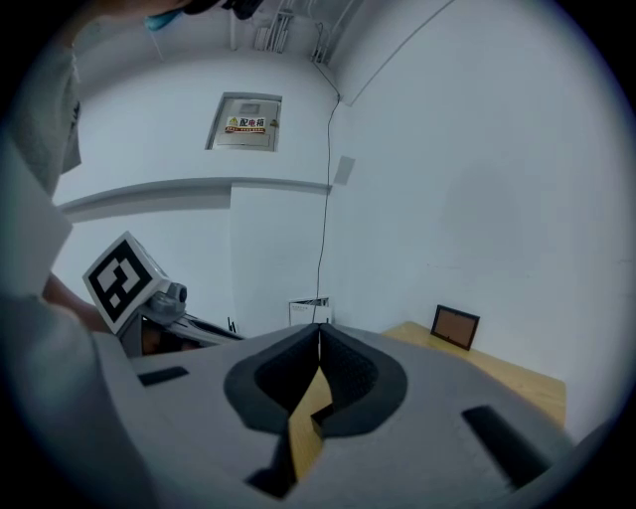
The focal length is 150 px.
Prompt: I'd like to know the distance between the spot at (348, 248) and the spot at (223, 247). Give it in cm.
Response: I get 82.0 centimetres.

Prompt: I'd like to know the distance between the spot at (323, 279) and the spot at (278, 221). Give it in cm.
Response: I get 49.7 centimetres.

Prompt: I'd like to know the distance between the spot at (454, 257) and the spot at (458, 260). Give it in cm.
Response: I get 1.7 centimetres.

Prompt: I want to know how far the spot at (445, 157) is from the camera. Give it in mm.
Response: It's 373 millimetres away.

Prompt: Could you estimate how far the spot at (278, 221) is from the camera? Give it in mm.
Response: The camera is 921 millimetres from the spot at (278, 221).

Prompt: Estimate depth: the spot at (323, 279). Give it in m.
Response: Its depth is about 1.032 metres.

